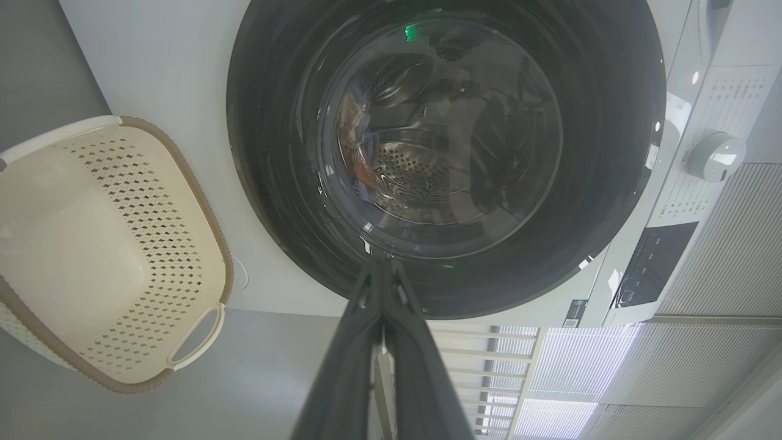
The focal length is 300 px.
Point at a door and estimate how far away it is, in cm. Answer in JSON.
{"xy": [275, 201], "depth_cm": 39.4}
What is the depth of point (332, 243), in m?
0.41
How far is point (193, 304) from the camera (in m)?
0.44
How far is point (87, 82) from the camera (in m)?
0.38
